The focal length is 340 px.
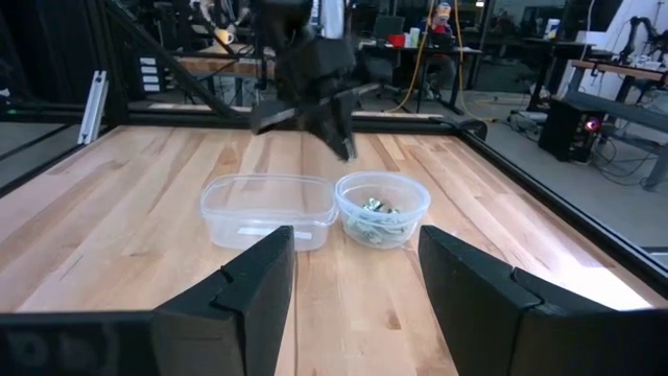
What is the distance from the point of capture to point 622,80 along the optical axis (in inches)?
116.12

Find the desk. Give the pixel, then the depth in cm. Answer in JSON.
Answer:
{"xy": [126, 198], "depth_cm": 43.0}

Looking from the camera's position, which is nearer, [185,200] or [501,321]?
[501,321]

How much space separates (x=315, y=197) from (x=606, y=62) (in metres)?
3.426

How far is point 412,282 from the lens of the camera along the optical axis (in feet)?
1.072

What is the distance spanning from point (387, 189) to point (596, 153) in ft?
11.248

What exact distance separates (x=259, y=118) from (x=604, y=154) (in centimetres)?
360.5

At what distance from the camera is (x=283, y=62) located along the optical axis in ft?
1.122

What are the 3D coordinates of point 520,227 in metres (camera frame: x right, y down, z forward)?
(0.238, 0.050, 0.426)

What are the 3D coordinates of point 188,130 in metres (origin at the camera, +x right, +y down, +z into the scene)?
(-0.285, -0.114, 0.679)

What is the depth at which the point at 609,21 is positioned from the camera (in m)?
2.913

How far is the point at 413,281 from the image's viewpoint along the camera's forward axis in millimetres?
328

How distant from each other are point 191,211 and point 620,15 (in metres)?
3.859

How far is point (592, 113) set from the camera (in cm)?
269.6

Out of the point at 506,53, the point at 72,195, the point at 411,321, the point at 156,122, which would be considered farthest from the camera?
the point at 506,53

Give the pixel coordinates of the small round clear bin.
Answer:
(381, 209)

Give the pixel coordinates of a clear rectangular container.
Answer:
(269, 209)

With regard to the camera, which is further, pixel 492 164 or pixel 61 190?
pixel 492 164

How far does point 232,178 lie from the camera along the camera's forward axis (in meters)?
0.491

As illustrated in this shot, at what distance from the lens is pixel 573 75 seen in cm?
316.4

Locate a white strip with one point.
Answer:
[264, 231]
